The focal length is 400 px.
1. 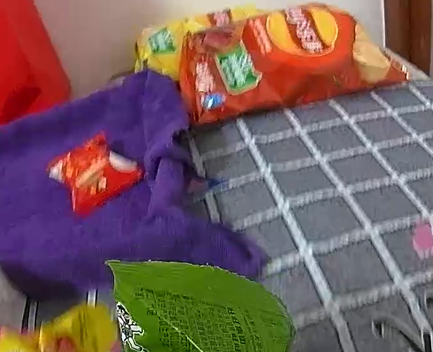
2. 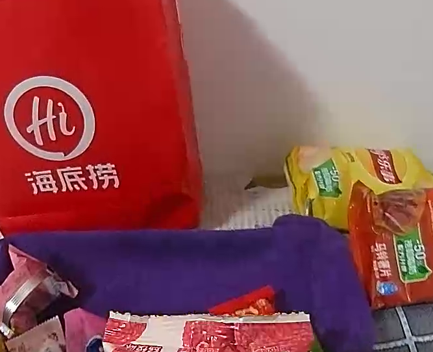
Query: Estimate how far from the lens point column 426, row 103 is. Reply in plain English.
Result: Somewhere near 45.5 centimetres.
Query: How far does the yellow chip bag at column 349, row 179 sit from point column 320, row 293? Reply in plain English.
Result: 13.4 centimetres or so.
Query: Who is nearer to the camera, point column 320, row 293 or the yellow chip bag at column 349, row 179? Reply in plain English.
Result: Point column 320, row 293 is in front.
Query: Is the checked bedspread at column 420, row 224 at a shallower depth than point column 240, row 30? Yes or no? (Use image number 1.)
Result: Yes.
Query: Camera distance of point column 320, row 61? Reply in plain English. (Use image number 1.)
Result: 32.7 centimetres, roughly.
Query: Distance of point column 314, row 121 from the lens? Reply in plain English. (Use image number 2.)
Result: About 47.1 centimetres.
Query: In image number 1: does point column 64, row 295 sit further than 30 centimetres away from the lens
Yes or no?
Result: No.
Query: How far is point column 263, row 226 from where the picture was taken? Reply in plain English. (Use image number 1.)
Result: Roughly 23.8 centimetres from the viewpoint.
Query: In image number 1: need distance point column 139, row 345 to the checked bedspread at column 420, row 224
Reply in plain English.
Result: It's about 18.9 centimetres.
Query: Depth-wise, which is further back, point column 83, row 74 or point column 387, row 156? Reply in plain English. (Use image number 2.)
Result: Point column 387, row 156, I'd say.
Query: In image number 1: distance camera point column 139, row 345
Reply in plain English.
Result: 9.2 centimetres.
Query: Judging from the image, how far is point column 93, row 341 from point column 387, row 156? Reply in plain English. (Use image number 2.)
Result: roughly 34.7 centimetres
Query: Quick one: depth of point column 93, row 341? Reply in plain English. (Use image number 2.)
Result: It's about 23.4 centimetres away.
